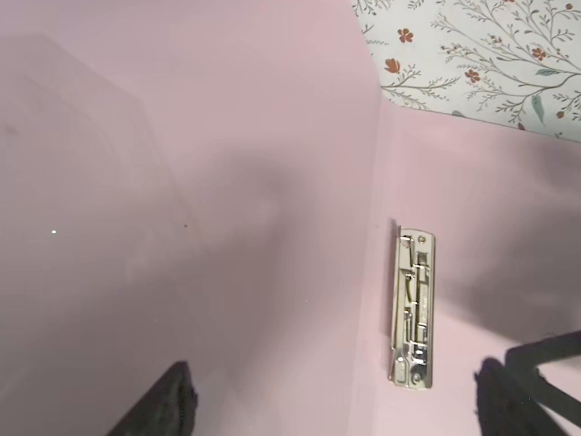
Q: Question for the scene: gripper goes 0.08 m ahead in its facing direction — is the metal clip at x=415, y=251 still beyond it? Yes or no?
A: yes
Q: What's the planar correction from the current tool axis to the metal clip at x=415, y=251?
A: 0.062 m right; 0.093 m down
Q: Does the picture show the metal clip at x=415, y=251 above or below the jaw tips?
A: above
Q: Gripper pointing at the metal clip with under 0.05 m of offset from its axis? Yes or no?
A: no
